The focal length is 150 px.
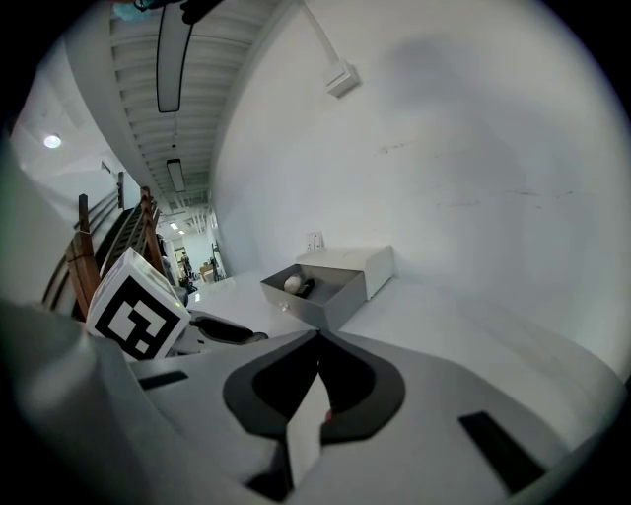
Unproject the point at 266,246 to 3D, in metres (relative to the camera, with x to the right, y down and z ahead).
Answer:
(-0.327, -0.063, 0.927)

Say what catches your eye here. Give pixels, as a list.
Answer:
- wall socket (342, 78)

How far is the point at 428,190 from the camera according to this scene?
9.94 inches

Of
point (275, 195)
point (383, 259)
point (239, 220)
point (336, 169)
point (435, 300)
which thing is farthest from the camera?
point (239, 220)

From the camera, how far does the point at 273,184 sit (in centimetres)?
68.2

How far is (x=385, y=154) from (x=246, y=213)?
1.06 meters

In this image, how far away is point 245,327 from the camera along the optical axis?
211 mm

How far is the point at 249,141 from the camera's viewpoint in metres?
0.76

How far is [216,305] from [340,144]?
2.059 feet

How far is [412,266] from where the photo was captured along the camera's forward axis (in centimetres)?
32.0

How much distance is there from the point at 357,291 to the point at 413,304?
11.2 cm

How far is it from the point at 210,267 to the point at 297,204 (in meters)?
4.08

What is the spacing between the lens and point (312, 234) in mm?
563

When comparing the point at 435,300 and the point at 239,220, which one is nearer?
the point at 435,300

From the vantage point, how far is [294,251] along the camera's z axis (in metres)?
0.69

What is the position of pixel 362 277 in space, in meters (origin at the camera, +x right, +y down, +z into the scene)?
(0.082, 0.040, 0.267)

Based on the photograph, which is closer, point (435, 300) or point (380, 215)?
point (435, 300)

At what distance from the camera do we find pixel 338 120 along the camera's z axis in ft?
1.12
